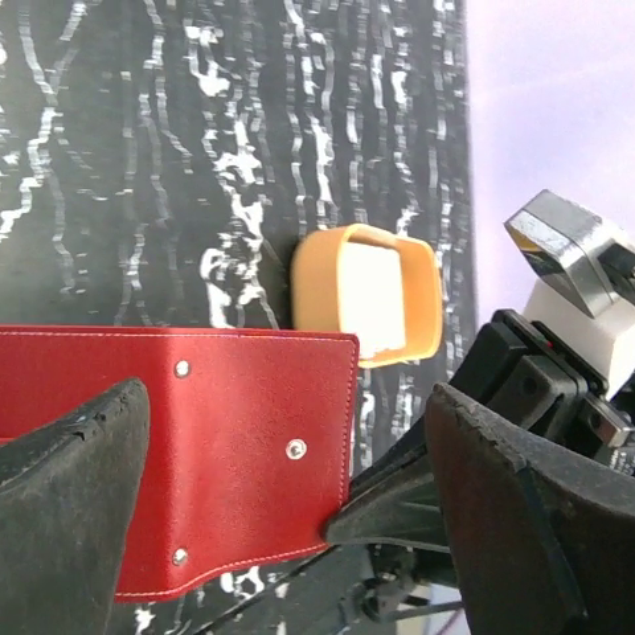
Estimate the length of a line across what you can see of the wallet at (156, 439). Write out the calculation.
Physical size ≈ 10.3 cm
Endpoints: (154, 599), (159, 328)
Size in the image = √((159 − 154)² + (599 − 328)²) = 271 px
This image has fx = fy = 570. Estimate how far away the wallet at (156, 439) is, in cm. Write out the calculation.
Distance from the camera = focal length × physical size ÷ size in the image = 570 × 10.3 ÷ 271 = 21.7 cm
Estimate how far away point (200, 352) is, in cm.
22.0
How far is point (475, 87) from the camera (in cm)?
81.1
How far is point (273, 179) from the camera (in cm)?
39.1
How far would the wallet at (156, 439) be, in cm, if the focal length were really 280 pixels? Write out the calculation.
Distance from the camera = focal length × physical size ÷ size in the image = 280 × 10.3 ÷ 271 = 10.6 cm
